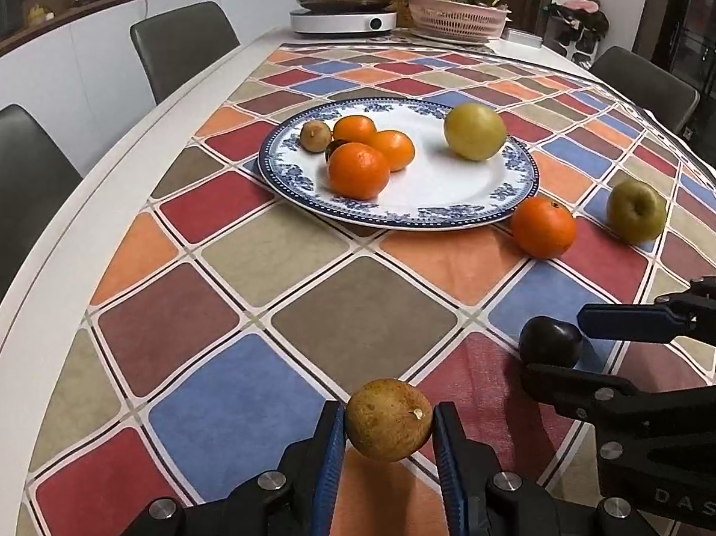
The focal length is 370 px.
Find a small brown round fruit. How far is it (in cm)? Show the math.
Position in the image: (387, 416)
Edges: (345, 420), (431, 420)
Apparent size = 431 − 345 = 86 px
Real size ≈ 2.6 cm
Distance = focal length × real size / apparent size = 370 × 2.6 / 86 = 11.2 cm
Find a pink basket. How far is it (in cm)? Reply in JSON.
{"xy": [454, 20], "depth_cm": 57.6}
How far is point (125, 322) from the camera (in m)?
0.167
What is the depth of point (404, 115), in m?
0.318
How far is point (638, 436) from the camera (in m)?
0.094
